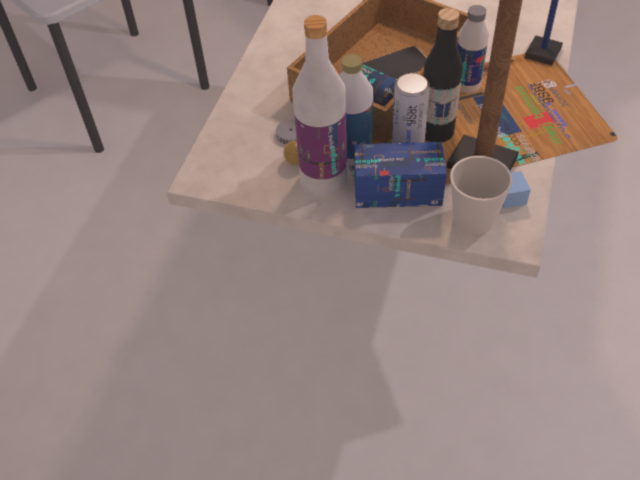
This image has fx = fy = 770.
**Question:** How far from the camera would you say the surface at x=334, y=159 is?
A: 35 cm
B: 64 cm
C: 116 cm
D: 209 cm
**Answer:** C: 116 cm

**Question:** Any idea how far the can at x=410, y=109 is from the box at x=399, y=174?
A: 11 cm
B: 6 cm
**Answer:** A: 11 cm

**Question:** So is the can at x=410, y=109 further from the camera than 80 cm, would you say?
A: Yes
B: No
**Answer:** A: Yes

